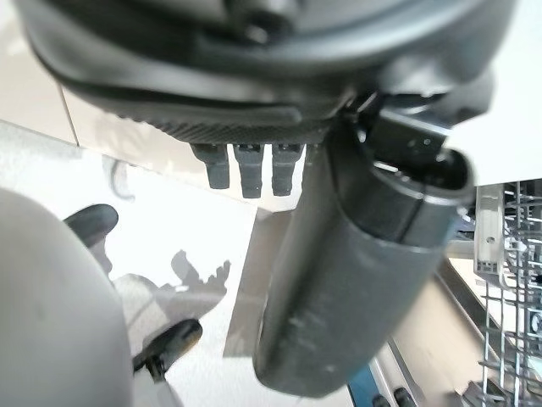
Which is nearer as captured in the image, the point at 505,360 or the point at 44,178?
the point at 505,360

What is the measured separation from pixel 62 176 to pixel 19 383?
0.575m

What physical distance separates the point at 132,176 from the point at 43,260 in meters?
0.526

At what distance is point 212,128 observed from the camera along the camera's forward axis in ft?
0.236

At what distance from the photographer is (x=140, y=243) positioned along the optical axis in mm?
599

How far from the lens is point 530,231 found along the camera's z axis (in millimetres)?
341

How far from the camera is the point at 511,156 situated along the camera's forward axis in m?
0.236

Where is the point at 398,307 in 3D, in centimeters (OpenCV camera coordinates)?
(3.0, 2.4, 6.7)

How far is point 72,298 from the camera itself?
0.133 meters

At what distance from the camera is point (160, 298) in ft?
2.021

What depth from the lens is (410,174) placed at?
5.8 centimetres

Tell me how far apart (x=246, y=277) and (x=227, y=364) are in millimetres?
234

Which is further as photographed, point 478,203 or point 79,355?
point 478,203

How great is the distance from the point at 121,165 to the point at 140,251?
0.651ft

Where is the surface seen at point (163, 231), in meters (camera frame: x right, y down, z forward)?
(-0.289, 0.040, 0.620)

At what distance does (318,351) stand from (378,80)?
76mm

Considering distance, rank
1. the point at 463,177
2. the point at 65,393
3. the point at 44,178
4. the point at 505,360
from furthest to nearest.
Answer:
the point at 44,178 → the point at 505,360 → the point at 65,393 → the point at 463,177

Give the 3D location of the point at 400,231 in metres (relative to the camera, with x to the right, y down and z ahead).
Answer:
(0.024, 0.004, 0.053)

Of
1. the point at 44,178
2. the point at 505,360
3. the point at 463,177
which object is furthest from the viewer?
the point at 44,178

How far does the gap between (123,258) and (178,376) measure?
1.059 ft

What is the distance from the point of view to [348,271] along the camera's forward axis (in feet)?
0.204

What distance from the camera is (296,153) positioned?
115 mm
